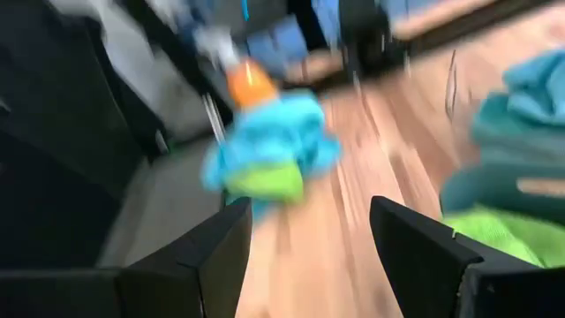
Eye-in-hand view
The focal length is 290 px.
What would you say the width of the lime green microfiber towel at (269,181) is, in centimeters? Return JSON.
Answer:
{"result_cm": 6}
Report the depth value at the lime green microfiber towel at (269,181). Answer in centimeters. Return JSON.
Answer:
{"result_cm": 48}
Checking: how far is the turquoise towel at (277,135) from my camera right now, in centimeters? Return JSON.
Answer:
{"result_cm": 50}
